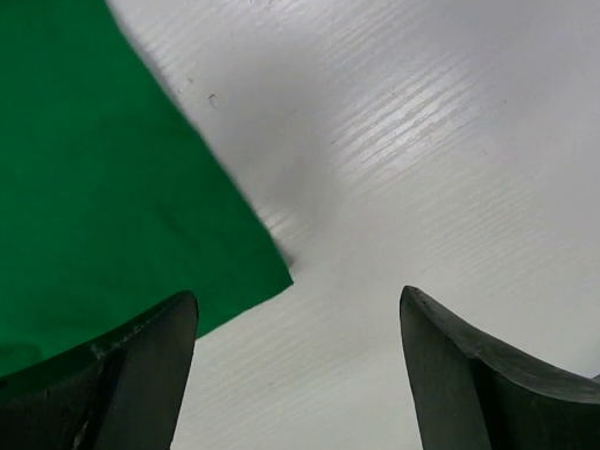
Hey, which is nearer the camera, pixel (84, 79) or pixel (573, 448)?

pixel (573, 448)

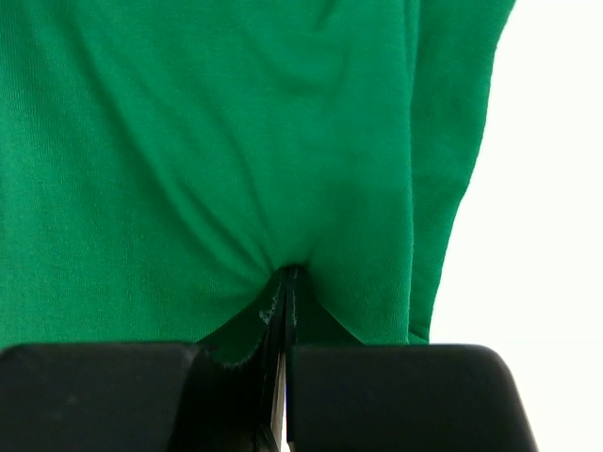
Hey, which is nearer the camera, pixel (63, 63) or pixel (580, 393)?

pixel (63, 63)

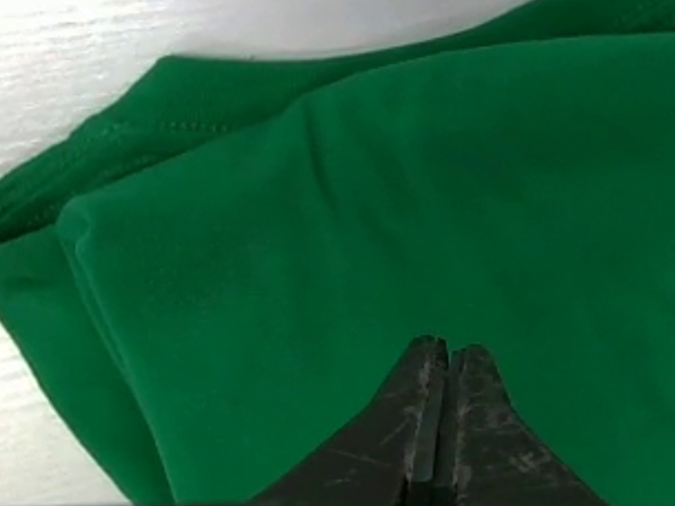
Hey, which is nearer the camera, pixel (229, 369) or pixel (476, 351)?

pixel (476, 351)

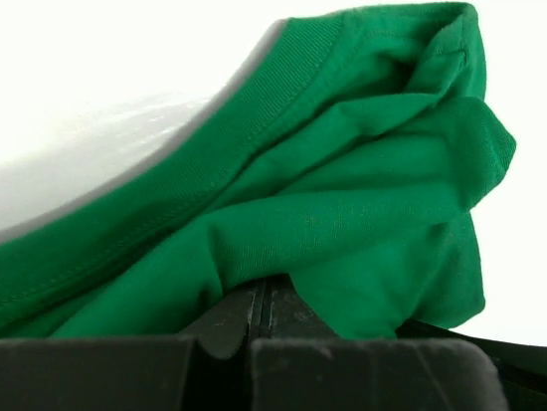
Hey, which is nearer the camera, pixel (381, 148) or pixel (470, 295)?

pixel (381, 148)

